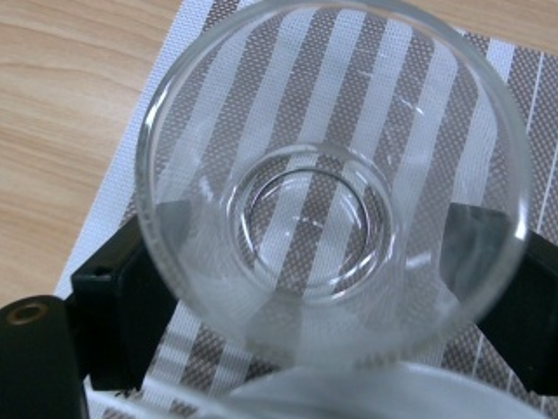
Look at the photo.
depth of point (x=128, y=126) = 16.4 cm
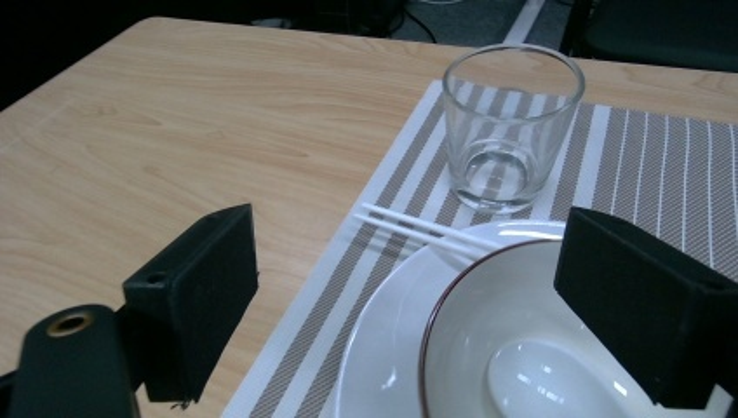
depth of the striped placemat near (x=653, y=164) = 26.2 cm
